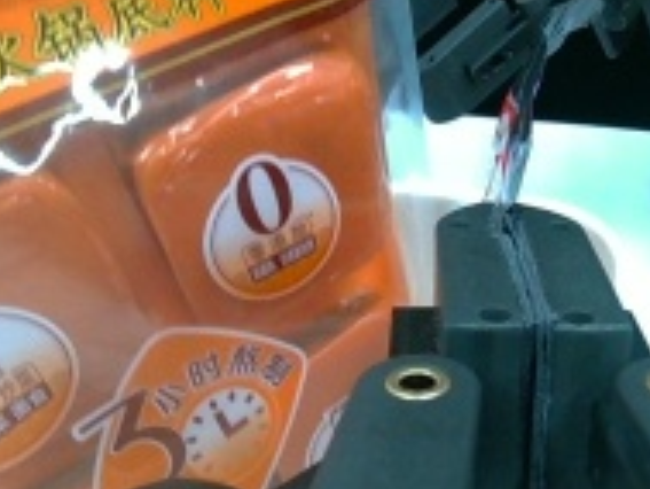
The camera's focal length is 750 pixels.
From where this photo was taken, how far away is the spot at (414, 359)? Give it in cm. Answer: 8.2 cm
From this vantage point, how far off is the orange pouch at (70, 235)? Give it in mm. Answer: 157 mm
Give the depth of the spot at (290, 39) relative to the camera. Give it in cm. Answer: 16.5 cm
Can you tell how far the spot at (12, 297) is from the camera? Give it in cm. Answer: 15.5 cm
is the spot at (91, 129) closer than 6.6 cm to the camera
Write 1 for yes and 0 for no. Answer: 0
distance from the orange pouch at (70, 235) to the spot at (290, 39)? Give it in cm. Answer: 6.0 cm
